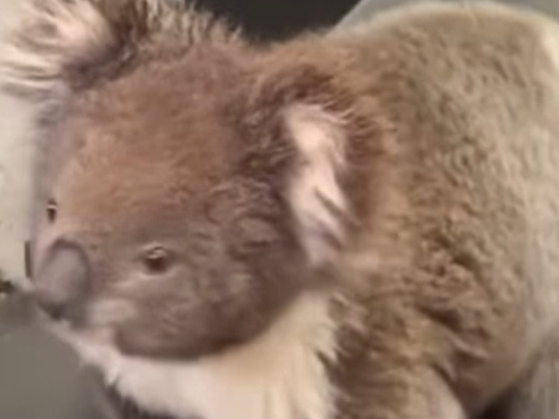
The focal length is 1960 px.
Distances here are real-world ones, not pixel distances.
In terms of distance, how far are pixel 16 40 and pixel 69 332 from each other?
222mm

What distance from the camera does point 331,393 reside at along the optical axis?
52.7 inches

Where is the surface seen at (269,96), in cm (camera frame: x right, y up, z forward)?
(-1, 7, 121)

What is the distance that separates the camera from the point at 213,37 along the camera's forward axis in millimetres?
1311

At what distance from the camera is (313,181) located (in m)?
1.21

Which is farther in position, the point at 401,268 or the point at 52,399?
the point at 52,399

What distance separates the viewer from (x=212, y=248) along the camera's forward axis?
3.95 ft

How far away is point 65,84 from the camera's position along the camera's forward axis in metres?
1.30

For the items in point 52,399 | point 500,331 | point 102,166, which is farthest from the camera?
point 52,399

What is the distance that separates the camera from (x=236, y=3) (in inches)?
86.2

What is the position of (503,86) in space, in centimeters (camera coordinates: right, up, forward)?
(17, 9, 146)

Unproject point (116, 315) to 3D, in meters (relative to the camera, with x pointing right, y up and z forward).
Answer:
(-0.10, -0.07, 1.21)

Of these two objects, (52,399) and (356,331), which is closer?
(356,331)

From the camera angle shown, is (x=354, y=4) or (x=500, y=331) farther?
(x=354, y=4)

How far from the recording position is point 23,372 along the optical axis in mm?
2141

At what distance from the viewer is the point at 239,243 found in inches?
47.8

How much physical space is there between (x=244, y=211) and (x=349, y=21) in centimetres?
85

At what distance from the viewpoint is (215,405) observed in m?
1.34

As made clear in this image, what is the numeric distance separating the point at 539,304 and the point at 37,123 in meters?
0.41

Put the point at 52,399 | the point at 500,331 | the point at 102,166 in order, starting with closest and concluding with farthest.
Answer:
the point at 102,166 < the point at 500,331 < the point at 52,399

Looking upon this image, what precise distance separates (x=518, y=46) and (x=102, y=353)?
417 mm

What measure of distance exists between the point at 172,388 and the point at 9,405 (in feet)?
2.57

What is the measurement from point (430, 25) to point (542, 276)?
8.4 inches
